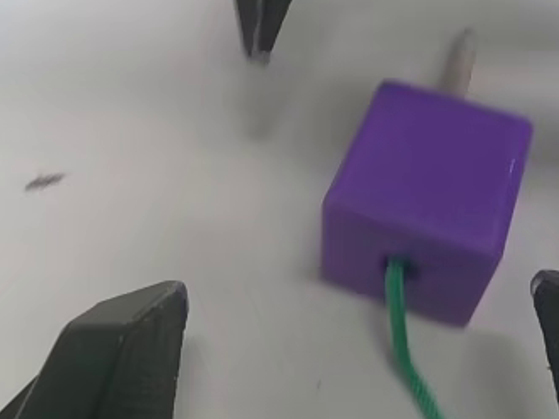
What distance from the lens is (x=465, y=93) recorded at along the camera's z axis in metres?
0.15

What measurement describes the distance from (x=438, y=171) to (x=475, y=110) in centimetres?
1.6

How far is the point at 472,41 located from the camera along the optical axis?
156 mm

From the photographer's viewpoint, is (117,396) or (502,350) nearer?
(117,396)

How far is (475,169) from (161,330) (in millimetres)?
59

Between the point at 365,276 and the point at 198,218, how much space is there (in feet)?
0.12

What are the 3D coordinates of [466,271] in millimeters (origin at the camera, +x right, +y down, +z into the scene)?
(31, 10, 108)

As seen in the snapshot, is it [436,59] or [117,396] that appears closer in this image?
[117,396]

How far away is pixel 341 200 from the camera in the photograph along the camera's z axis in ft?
0.35

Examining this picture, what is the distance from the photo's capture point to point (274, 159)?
5.59 inches

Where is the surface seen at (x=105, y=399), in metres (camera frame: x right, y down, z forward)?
(-0.017, 0.018, 0.065)

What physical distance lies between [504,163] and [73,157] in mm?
88

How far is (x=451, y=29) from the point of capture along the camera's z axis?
16.0 cm

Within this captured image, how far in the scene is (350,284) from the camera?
0.12 metres

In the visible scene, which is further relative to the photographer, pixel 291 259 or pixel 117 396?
pixel 291 259

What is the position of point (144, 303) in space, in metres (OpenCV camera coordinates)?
(-0.017, 0.012, 0.086)

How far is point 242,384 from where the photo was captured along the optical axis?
11.8cm

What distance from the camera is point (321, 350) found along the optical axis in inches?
4.77

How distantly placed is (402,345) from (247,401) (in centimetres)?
2.9

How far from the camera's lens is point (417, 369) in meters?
0.12

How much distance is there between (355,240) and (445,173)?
0.02 metres
